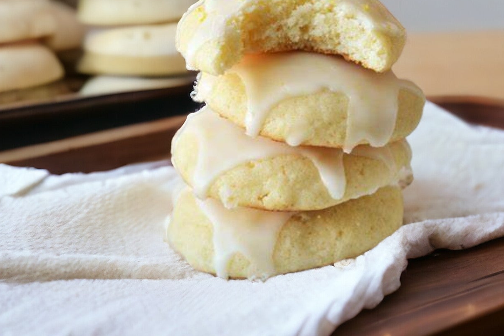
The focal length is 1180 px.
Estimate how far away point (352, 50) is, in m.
0.318
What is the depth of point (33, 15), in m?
0.507
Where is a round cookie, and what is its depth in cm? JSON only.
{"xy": [279, 168], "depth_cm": 32.0}
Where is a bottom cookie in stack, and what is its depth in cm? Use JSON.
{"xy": [279, 200], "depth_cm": 31.9}
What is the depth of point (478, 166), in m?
0.398
